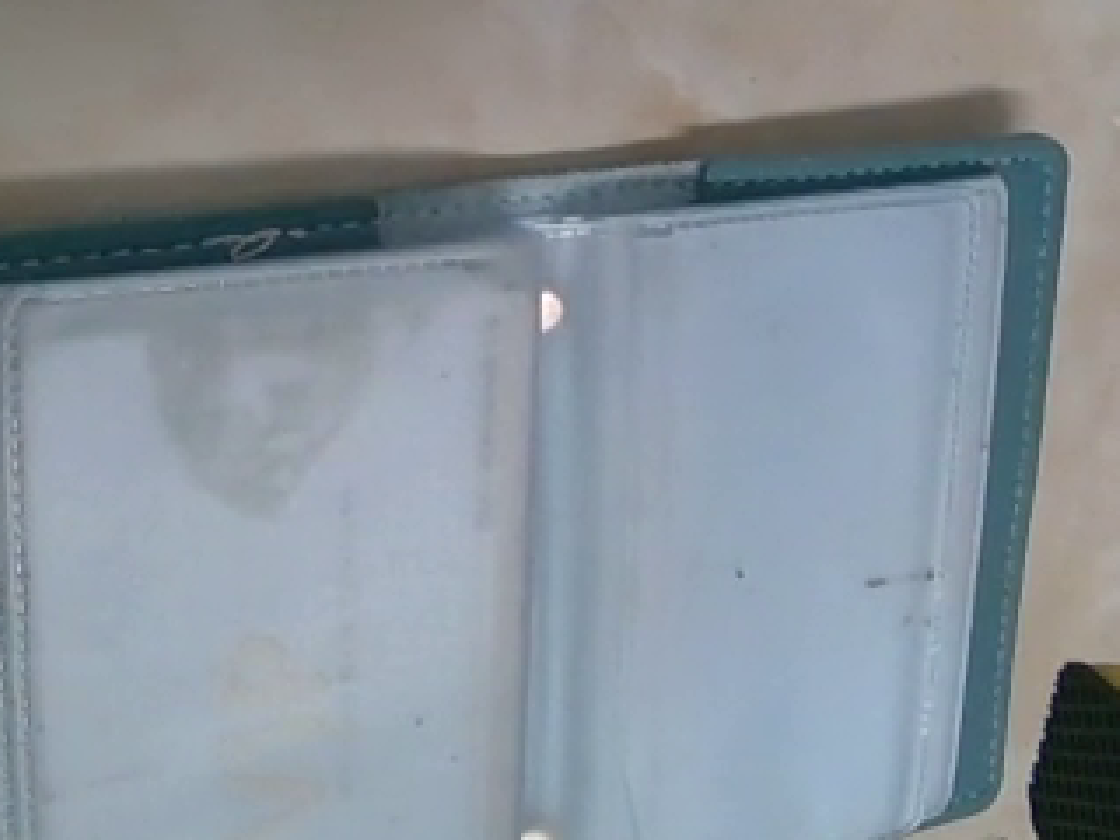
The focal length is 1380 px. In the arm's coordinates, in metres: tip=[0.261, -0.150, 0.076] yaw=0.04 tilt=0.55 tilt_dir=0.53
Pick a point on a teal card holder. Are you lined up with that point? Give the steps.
Teal card holder: pixel (411, 600)
Where the gripper would land: (215, 458)
Error right in the picture ≈ 0.022 m
Error up in the picture ≈ -0.021 m
Picture right, in the arm's axes = (cos(yaw), sin(yaw)) = (cos(0.04), sin(0.04)) = (0.999, 0.040)
Picture up, in the arm's axes = (-sin(yaw), cos(yaw)) = (-0.040, 0.999)
Move = error right * picture right + error up * picture up = 0.022 * (0.999, 0.040) + (-0.021) * (-0.040, 0.999) = (0.023, -0.020) m
New position = tip + move = (0.261, -0.150) + (0.023, -0.020) = (0.284, -0.170) m
Distance to move = sqrt(0.023^2 + (-0.020)^2) = 0.030 m
Lined up (within 0.02 m)? 0.030 >= 0.02, so no
